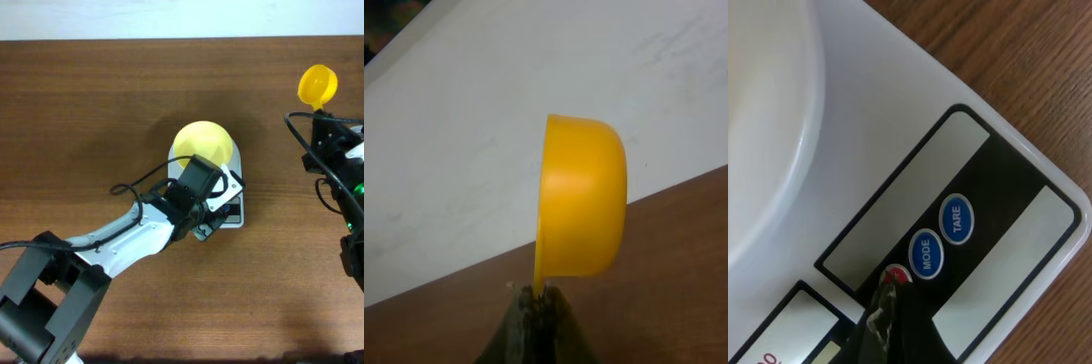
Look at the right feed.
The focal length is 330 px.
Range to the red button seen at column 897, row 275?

102 mm.

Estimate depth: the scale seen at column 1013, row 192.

104 mm.

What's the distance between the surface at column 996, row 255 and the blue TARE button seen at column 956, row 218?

17 mm.

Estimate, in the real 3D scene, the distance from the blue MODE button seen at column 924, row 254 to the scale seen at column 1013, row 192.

34 mm.

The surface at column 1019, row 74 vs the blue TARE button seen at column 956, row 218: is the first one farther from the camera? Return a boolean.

True

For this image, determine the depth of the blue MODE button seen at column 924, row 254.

102 mm.

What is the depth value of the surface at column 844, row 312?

101 mm.

